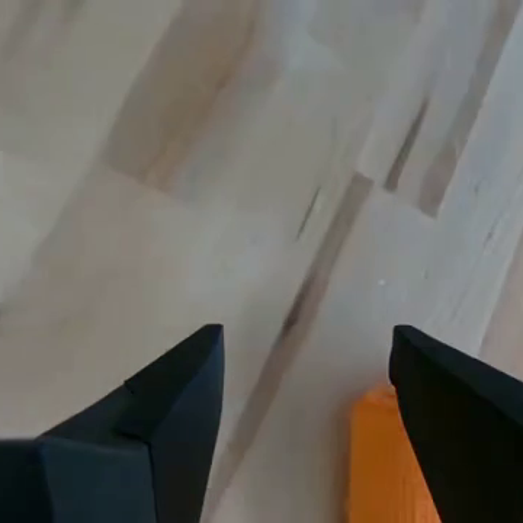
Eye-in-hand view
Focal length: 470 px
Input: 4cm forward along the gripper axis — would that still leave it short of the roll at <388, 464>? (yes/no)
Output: no
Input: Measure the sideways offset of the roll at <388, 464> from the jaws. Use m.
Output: right: 0.030
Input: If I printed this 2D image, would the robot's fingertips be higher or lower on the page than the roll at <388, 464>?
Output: higher
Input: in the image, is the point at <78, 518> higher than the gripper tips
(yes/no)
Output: no
